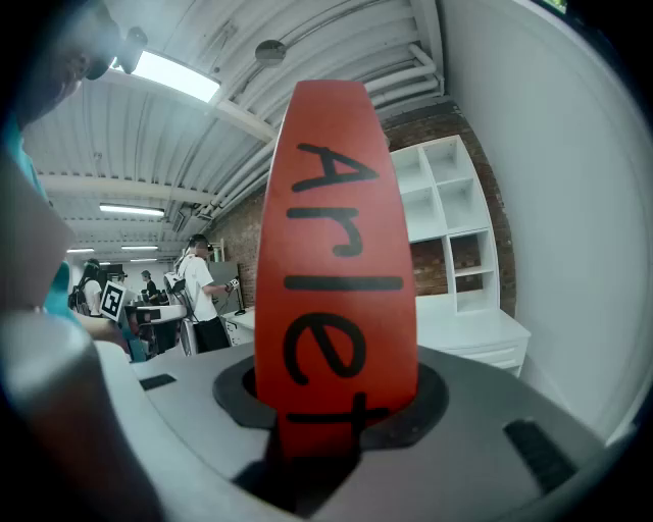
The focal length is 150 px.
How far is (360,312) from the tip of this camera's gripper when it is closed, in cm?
6.4

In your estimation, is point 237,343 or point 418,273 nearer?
point 418,273

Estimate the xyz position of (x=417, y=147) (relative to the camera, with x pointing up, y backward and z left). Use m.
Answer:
(0.778, -0.842, -0.617)

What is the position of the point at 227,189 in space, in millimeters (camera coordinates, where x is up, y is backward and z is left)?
(1068, -1975, 1543)

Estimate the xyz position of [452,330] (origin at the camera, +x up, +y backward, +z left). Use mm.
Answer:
(-359, -611, -620)

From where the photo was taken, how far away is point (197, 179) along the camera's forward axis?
7.002ft

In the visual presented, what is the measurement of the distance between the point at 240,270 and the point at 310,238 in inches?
116.26

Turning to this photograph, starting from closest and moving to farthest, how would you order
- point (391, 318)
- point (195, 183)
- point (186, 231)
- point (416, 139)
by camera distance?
point (391, 318) < point (416, 139) < point (195, 183) < point (186, 231)

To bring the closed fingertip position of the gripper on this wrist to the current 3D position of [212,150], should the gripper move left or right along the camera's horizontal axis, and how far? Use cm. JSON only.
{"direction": "left", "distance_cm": 167.5}

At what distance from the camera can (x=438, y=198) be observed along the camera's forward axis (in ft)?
2.641

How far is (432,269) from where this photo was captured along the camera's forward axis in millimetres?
1076

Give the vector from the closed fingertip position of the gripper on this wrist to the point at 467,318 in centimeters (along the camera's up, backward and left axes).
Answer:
(-27.9, -55.1, -78.3)

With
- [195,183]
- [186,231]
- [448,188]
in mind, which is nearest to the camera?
[448,188]

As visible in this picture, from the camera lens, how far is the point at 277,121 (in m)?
1.478

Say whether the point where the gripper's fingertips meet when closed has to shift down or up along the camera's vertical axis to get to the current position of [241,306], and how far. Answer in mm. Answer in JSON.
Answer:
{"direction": "down", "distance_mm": 760}

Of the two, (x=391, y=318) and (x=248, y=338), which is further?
(x=248, y=338)

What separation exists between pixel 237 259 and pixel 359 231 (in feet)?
10.059

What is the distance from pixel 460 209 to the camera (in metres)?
0.900

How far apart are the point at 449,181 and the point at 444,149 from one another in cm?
32.6

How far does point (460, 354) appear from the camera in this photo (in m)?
0.458

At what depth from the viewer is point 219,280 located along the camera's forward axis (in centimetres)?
222.7

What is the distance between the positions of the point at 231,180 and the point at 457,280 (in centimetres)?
286.6

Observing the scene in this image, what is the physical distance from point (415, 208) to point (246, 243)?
2.487m

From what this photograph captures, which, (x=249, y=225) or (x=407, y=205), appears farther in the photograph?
(x=249, y=225)

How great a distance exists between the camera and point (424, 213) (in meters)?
1.040

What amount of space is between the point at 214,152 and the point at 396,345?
112.47 inches

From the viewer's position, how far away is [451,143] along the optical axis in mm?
745
